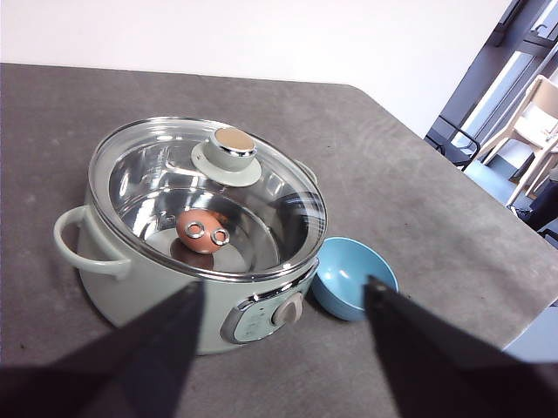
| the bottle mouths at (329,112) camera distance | no bottle mouths visible |
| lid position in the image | (156,165) |
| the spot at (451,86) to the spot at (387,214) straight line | 108.0 centimeters |
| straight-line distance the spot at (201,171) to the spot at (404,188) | 57.7 centimeters |
